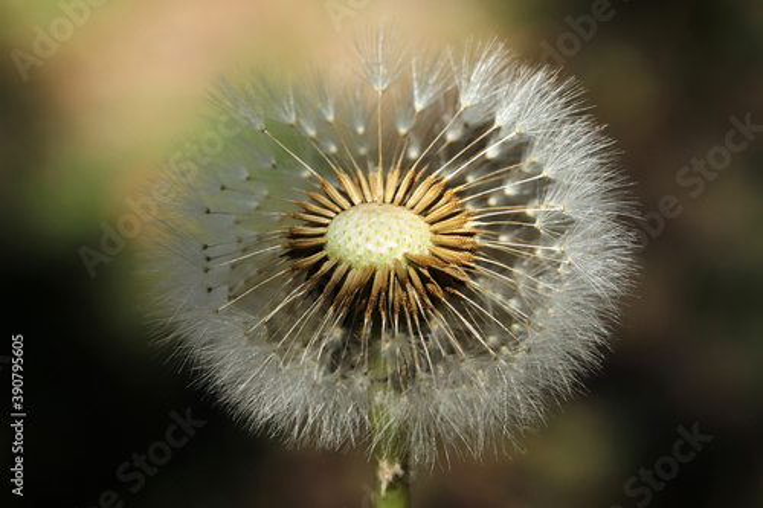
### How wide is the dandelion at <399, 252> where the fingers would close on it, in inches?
1.8 inches

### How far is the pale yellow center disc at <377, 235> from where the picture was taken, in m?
0.124 meters

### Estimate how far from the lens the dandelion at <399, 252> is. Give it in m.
0.124 meters

